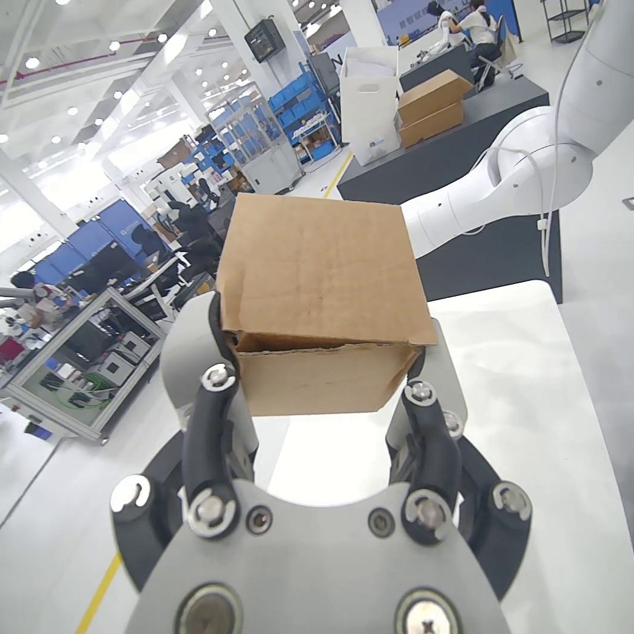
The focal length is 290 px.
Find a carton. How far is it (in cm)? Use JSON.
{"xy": [319, 301], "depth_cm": 10.7}
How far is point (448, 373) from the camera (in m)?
0.10
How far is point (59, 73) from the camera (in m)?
5.06
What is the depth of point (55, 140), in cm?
583.6
